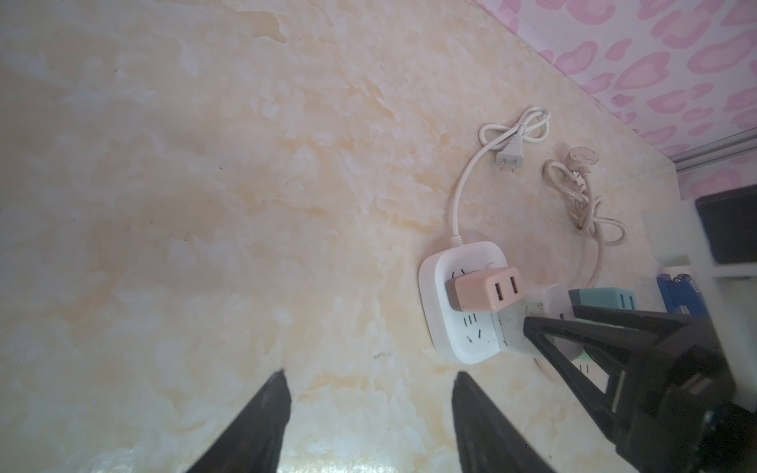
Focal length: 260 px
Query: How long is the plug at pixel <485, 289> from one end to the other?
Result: around 6.0cm
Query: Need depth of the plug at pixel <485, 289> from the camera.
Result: around 20.5cm
